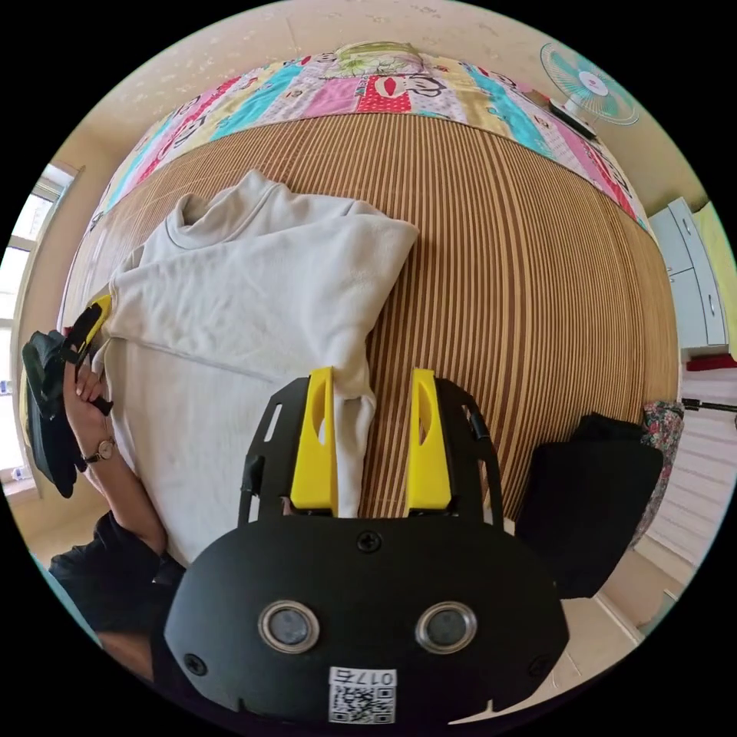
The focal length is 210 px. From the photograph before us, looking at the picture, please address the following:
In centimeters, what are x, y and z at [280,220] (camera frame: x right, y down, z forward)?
(-13.6, -23.8, 26.2)

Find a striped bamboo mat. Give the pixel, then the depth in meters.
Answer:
[523,269], 0.262 meters

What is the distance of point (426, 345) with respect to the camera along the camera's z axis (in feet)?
0.886

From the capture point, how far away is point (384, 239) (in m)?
0.231

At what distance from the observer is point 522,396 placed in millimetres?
269

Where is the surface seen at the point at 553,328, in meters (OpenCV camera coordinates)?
(0.293, -0.076, 0.263)

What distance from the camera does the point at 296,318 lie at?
0.875ft

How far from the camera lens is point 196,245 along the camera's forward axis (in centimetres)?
25.6

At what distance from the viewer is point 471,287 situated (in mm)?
267

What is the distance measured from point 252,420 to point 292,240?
0.867ft

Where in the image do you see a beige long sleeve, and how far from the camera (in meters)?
[246, 307], 0.273 meters

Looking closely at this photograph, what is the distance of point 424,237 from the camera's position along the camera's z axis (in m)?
0.266

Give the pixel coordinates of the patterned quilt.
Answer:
[368, 84]

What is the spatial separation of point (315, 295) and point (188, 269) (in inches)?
10.61

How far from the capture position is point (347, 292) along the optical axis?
23.8cm

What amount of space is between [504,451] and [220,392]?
1.440 ft

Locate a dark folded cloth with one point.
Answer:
[587, 506]

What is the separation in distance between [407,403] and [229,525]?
1.240ft
